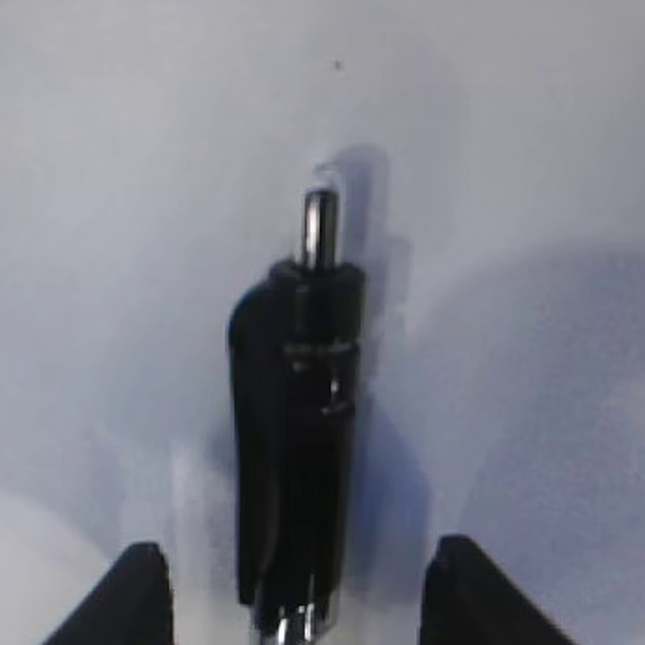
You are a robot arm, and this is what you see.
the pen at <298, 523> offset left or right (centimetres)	0.1 to the right
